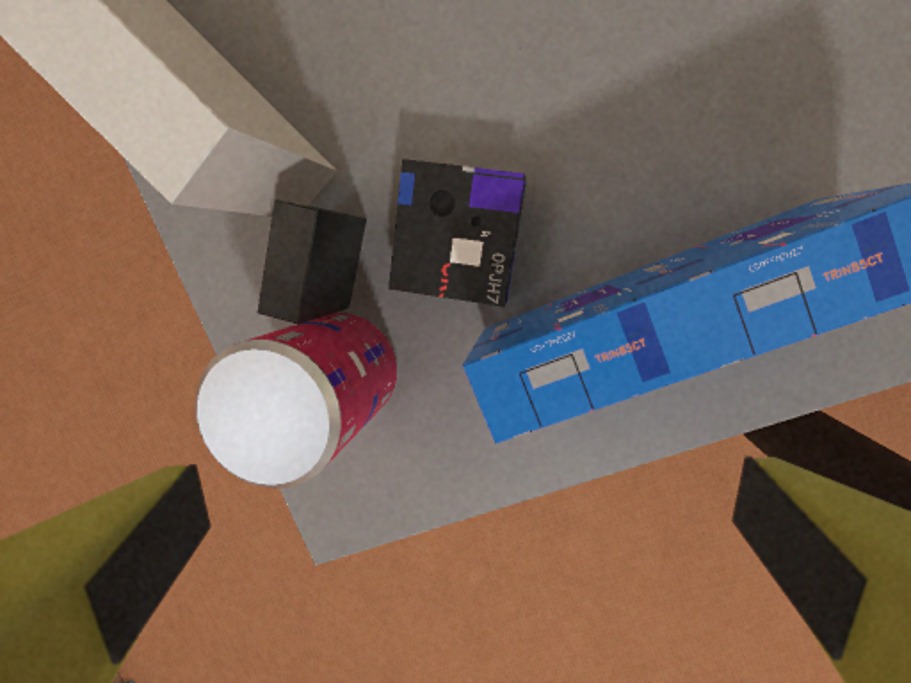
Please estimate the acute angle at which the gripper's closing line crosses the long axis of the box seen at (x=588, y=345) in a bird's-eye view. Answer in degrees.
21
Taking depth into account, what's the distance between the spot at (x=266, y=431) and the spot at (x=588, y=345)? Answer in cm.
15.2
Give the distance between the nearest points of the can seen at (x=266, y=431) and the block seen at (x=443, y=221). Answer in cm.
3.2
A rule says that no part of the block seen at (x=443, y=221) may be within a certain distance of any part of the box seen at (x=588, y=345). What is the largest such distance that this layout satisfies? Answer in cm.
1.1
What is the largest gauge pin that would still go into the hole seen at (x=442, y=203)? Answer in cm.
1.4
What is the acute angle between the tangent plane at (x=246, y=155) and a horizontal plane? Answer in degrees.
90
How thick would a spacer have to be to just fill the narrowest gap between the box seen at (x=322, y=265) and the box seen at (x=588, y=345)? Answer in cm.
9.0
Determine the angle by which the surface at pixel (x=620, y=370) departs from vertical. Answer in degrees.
90
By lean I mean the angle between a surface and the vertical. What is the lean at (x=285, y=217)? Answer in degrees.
90
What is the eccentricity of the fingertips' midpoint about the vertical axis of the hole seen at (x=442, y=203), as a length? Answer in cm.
8.0
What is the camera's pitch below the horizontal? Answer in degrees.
77
